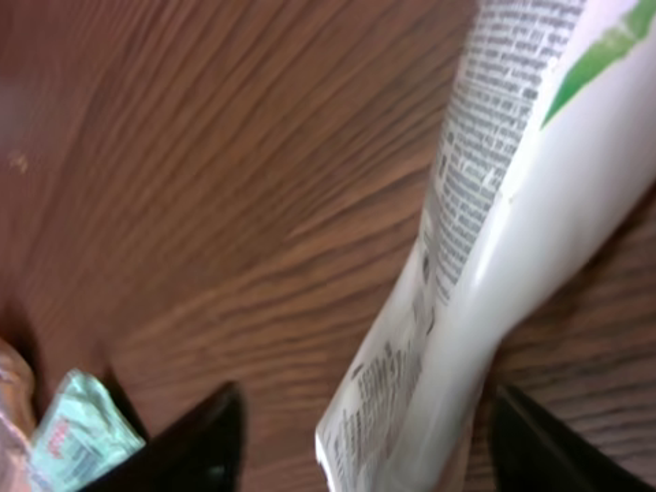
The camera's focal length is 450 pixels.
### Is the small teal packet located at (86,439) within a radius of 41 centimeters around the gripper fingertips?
Yes.

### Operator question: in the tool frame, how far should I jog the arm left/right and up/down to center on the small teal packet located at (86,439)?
Left 16.8 centimeters, then down 14.4 centimeters.

